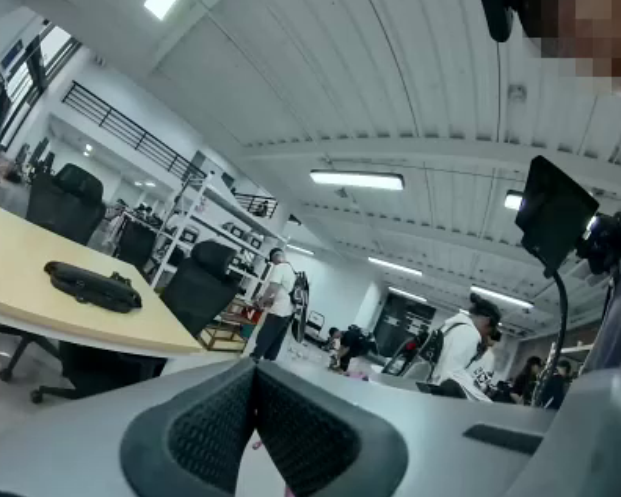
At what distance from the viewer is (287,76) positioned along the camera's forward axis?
2.003 m

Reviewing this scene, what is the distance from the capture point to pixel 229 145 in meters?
3.446

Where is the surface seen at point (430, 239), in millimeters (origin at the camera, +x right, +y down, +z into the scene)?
(1962, -149, 3836)

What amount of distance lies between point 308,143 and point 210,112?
146.5 centimetres

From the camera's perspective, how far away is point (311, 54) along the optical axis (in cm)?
170.1

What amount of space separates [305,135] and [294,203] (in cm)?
197.0

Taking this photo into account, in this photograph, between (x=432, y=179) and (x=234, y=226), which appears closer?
(x=432, y=179)

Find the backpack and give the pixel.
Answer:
(93, 289)

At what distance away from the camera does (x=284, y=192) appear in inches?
176.40

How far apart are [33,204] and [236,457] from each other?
65.15 inches

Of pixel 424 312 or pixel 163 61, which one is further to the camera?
pixel 424 312

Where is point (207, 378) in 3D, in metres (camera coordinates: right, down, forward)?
(-0.039, 0.053, 0.082)

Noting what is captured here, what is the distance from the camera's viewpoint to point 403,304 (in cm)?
568.6

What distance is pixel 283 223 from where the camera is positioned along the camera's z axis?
4.657 m

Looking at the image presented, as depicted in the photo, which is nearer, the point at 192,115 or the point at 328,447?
the point at 328,447

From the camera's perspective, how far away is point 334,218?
185.55 inches

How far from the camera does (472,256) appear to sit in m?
4.077

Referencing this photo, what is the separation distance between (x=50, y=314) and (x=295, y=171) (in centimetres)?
376.5
